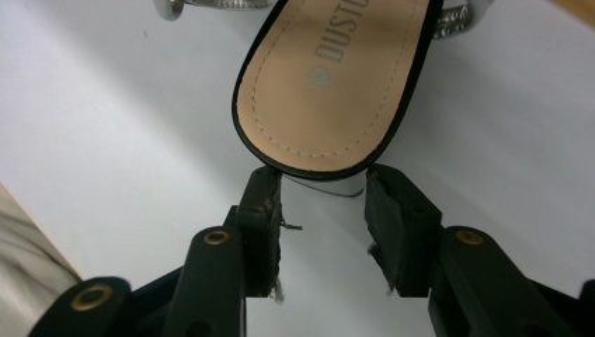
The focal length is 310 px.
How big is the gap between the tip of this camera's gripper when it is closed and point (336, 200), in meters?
0.043

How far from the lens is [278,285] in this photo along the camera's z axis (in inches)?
6.01

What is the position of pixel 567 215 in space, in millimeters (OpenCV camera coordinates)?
(123, 22, 138)

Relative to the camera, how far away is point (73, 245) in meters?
0.170

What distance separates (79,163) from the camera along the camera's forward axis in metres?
0.174

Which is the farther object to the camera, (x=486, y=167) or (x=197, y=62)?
(x=197, y=62)

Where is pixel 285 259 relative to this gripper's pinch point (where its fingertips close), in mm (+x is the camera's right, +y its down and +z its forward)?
(-15, 39, 41)

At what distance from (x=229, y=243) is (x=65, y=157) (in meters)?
0.163

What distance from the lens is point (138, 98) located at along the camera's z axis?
6.80 inches

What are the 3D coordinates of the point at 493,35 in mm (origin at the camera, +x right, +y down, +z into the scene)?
(97, -65, 150)

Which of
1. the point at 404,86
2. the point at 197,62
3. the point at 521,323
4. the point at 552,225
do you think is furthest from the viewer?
the point at 197,62

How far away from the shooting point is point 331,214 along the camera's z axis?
0.152 metres

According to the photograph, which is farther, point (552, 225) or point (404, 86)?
point (552, 225)

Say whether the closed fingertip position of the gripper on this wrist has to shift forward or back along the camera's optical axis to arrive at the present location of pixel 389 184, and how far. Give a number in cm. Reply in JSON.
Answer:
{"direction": "back", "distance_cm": 2.7}

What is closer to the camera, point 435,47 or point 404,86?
point 404,86

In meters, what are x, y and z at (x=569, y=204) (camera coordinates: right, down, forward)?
(0.124, 0.017, 0.138)

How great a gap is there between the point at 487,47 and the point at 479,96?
0.025 meters

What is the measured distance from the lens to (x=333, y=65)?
0.287ft

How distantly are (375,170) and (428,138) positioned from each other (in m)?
0.069

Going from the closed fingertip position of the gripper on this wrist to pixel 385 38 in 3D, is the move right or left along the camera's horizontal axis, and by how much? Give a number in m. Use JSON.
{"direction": "right", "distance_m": 0.017}

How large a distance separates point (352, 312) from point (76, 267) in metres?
0.152

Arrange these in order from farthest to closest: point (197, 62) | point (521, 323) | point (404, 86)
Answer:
point (197, 62), point (404, 86), point (521, 323)

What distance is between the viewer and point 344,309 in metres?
0.147

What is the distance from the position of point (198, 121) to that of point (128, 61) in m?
0.058

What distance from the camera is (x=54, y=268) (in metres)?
0.171

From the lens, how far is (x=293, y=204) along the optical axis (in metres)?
0.155

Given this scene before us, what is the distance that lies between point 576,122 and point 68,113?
0.878 feet
